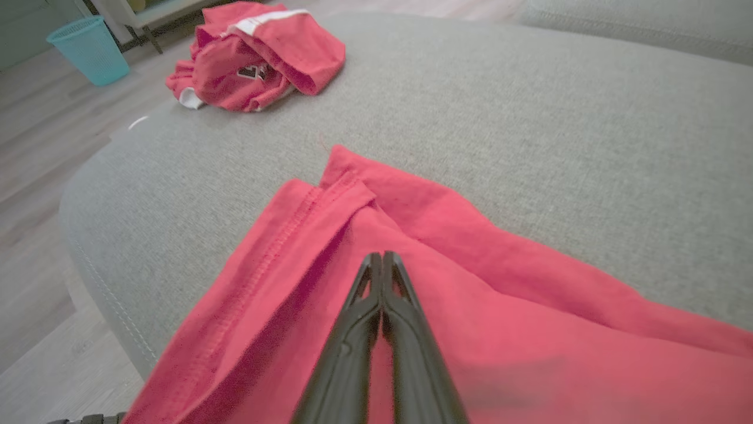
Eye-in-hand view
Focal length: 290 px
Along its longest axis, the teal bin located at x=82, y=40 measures 0.314 metres.
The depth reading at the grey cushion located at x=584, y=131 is 0.181 metres.
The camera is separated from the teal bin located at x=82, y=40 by 1.193 metres.
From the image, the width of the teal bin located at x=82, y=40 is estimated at 0.210 metres.
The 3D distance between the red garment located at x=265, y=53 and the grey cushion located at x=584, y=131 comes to 0.254 metres.
